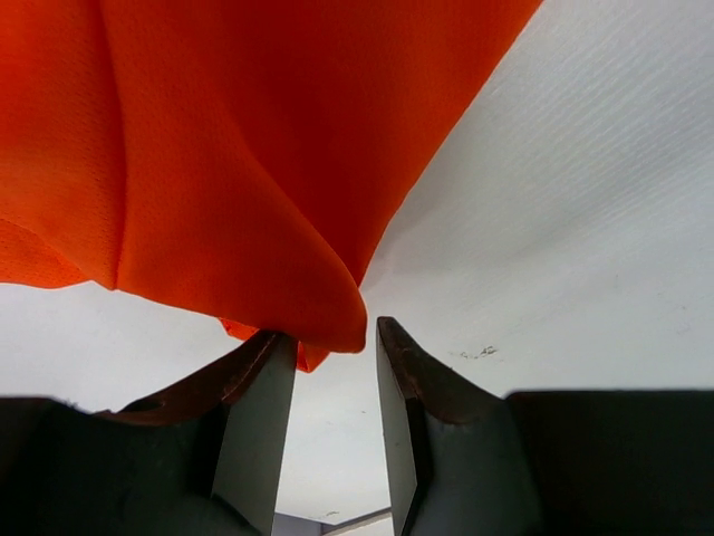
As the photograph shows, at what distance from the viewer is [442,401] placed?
77 millimetres

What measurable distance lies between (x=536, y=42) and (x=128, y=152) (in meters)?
0.104

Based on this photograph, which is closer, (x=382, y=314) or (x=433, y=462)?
(x=433, y=462)

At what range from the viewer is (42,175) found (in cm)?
10.5

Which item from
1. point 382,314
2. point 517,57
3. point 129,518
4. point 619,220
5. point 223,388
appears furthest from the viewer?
point 382,314

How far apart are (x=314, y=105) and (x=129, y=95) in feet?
0.145

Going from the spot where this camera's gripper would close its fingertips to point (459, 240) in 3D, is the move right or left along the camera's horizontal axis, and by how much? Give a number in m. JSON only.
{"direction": "right", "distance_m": 0.044}

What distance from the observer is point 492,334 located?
0.199 metres

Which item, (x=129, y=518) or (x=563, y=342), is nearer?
(x=129, y=518)

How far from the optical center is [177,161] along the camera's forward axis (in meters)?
0.107

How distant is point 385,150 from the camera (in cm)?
12.3

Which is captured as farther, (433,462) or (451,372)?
(451,372)

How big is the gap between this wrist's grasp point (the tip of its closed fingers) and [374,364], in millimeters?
75

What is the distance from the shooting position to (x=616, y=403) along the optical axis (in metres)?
0.034

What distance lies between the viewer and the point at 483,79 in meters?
0.111

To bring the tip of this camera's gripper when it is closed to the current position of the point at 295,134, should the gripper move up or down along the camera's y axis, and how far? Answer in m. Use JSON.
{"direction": "up", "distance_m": 0.056}

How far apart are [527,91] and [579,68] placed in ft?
0.045

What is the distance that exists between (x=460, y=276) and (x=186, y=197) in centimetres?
10.5

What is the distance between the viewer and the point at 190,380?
9.1 centimetres

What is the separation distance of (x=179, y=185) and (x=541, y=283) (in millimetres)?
138

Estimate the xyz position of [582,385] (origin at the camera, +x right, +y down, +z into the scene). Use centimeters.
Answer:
(12.4, 6.0, 23.3)

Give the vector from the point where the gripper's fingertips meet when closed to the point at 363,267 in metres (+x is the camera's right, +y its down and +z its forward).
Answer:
(0.009, -0.020, 0.002)

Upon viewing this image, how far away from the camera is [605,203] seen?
0.146 meters

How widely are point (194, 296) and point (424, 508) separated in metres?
0.088

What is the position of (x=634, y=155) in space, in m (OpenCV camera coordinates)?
(0.086, -0.036, 0.132)

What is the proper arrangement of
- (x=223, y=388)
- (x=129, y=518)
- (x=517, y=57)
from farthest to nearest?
(x=517, y=57)
(x=223, y=388)
(x=129, y=518)

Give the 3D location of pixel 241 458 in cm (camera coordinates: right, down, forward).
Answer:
(-2.1, 3.4, 8.0)
